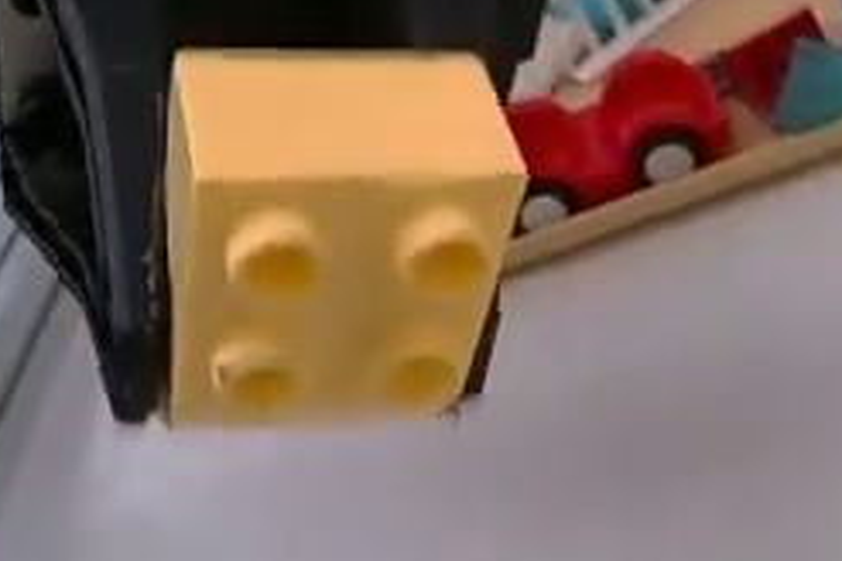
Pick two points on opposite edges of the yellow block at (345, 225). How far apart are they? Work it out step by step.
Actual size ≈ 3.7 cm
Opposite edges: (345, 53), (345, 419)
Size in the image = 419 - 53 = 366 px
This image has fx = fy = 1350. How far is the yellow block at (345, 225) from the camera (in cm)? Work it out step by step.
Distance from the camera = focal length * actual size / size in the image = 1350 * 3.7 / 366 = 13.6 cm
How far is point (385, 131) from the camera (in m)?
0.127
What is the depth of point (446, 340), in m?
0.133
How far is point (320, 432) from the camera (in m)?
0.463
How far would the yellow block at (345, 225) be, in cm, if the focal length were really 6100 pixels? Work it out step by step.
Distance from the camera = focal length * actual size / size in the image = 6100 * 3.7 / 366 = 61.7 cm
